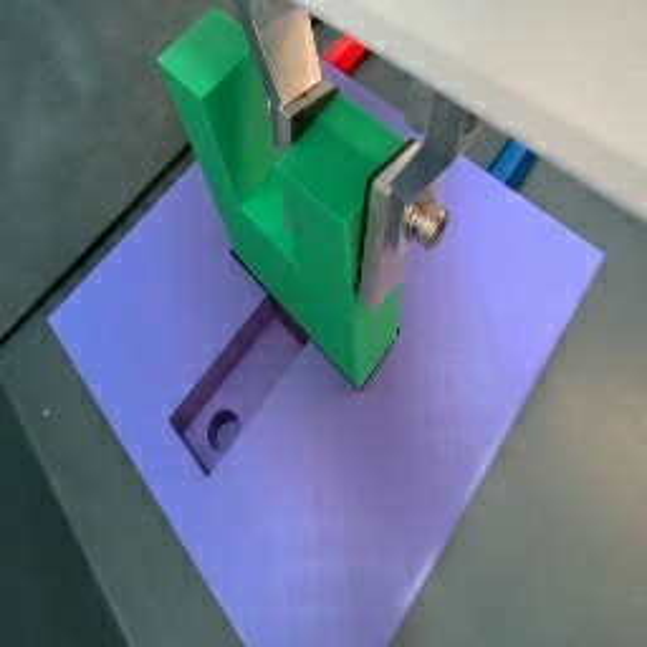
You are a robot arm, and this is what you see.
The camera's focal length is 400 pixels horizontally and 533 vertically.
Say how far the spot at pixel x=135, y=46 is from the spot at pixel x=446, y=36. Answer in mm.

approximately 333 mm

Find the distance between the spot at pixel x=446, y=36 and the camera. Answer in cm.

approximately 6.7 cm

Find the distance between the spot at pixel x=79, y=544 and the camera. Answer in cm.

approximately 24.4 cm

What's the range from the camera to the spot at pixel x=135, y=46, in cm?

approximately 32.0 cm

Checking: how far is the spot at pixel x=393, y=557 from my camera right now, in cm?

approximately 17.4 cm

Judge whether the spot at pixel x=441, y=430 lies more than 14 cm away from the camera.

yes

